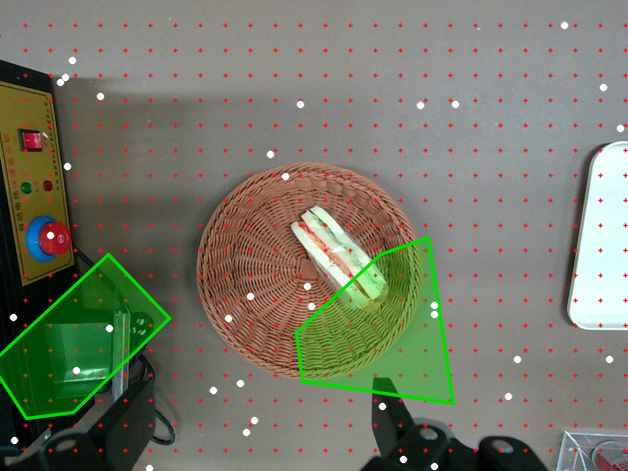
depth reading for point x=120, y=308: 550 millimeters
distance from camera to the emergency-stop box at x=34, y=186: 458 millimeters
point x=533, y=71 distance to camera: 484 millimeters
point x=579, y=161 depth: 506 millimeters
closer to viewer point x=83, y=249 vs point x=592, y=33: point x=592, y=33
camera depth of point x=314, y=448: 609 millimeters
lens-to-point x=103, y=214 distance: 535 millimeters
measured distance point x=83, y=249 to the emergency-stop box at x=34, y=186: 118 millimeters
